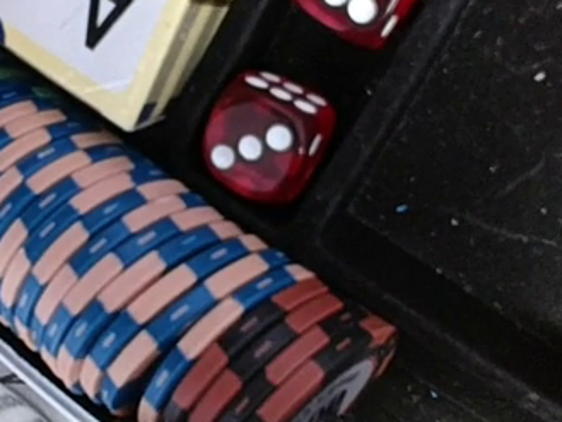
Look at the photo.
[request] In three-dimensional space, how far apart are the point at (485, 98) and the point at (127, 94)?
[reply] It comes to 2.1 inches.
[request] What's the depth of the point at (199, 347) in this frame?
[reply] 3.0 inches, roughly.
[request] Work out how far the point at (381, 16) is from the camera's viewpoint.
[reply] Roughly 2.9 inches.
